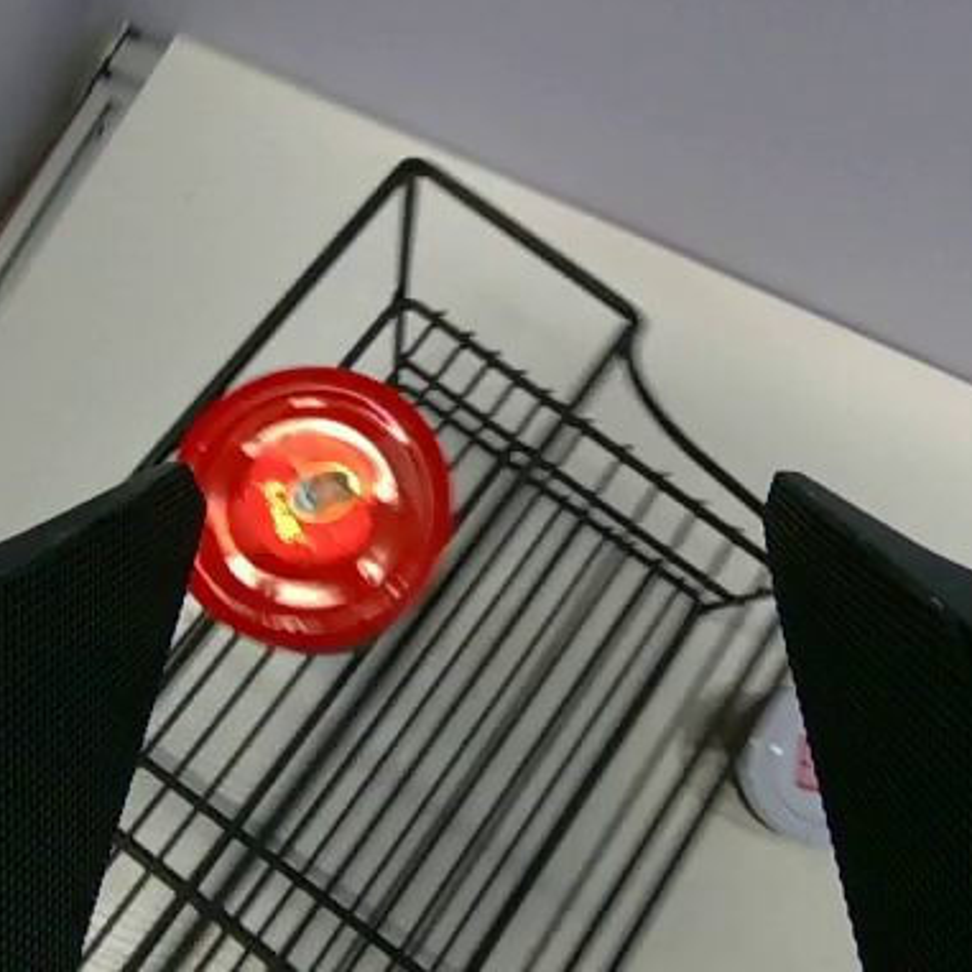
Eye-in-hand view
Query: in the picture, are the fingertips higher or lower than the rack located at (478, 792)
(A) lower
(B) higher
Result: (B) higher
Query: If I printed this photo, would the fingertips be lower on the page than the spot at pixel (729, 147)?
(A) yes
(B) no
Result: (A) yes
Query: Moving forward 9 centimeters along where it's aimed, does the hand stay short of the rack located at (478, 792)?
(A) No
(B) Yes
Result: (A) No
